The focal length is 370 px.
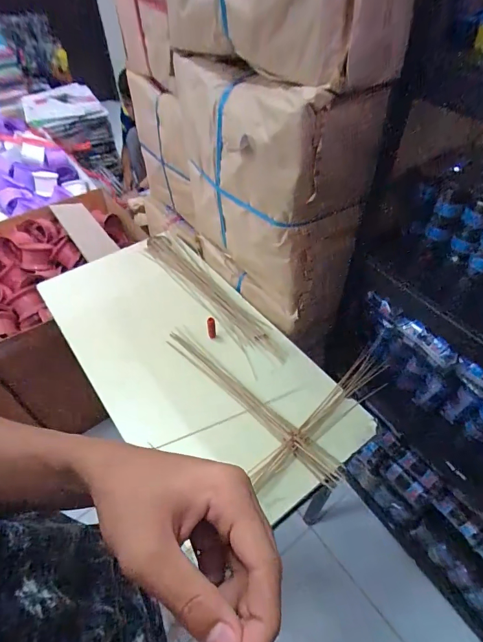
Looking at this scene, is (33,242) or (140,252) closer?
(140,252)

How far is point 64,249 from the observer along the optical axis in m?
1.31

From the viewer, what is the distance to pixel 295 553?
128.2cm

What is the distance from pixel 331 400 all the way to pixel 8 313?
0.98 meters

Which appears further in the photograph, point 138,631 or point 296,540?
point 296,540

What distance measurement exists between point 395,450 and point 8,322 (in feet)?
3.83

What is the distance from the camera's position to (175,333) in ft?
2.75

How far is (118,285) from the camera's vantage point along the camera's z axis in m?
1.01

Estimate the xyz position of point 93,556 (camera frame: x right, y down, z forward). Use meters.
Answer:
(-0.139, 0.221, 0.348)

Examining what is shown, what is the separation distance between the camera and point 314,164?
56.7 cm

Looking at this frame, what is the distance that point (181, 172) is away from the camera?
1037 millimetres

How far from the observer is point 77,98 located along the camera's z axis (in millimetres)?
2280

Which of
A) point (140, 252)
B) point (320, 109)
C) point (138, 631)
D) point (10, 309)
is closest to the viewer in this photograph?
point (138, 631)

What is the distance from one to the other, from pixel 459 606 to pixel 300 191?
1.23m

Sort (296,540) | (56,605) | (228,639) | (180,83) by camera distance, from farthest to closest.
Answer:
(296,540) → (180,83) → (56,605) → (228,639)

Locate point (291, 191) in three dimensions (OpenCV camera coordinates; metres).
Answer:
(0.082, -0.212, 0.611)

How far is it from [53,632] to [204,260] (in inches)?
34.30

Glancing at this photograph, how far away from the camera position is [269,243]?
69.3cm

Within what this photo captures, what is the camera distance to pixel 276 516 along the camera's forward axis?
602mm

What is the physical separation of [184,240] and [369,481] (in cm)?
96.4

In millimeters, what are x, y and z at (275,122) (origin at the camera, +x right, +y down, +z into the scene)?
(49, -289, 546)

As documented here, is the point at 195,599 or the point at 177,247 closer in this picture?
the point at 195,599

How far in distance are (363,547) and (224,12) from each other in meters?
1.45
